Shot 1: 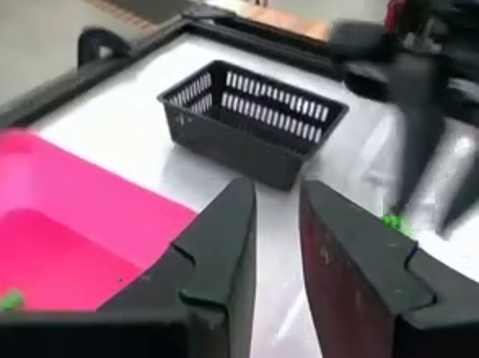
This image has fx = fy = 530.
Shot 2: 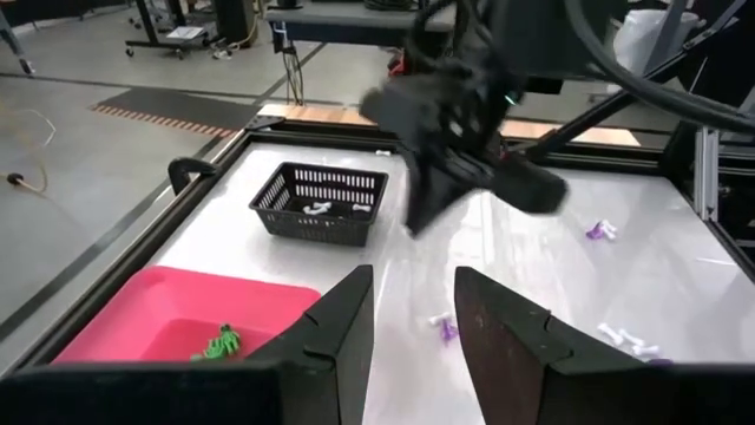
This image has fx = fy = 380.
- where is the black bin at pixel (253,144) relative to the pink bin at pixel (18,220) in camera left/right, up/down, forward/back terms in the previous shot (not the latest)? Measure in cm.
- 18.4 cm to the right, 5.6 cm up, 5.0 cm forward
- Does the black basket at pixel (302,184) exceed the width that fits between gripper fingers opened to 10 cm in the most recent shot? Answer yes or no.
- yes
